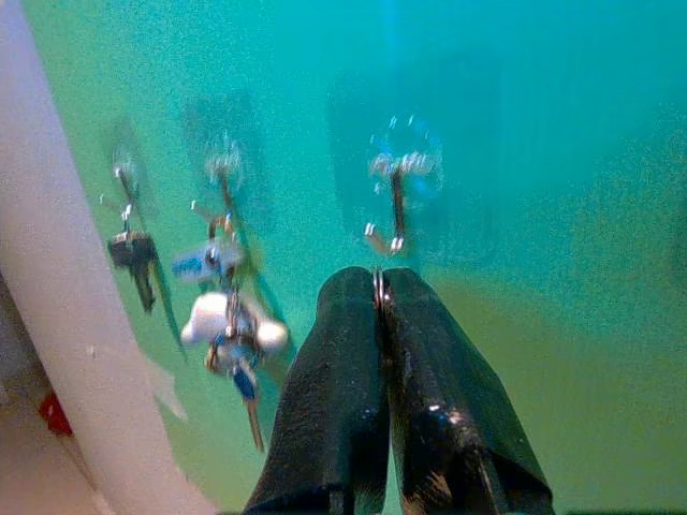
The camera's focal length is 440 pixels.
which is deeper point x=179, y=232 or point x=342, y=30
point x=179, y=232
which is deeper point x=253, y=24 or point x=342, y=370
point x=253, y=24
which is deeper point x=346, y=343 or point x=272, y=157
point x=272, y=157
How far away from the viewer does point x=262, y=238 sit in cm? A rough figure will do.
about 19 cm
